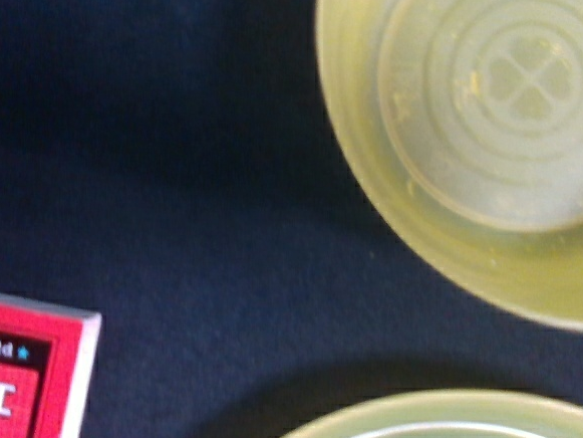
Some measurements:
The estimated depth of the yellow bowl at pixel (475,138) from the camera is 171 millimeters.
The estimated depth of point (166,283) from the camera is 173 millimeters.
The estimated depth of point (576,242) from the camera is 168 millimeters.
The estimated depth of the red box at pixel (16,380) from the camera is 163 millimeters.
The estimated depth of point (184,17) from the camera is 173 millimeters.
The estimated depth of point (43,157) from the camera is 173 millimeters.
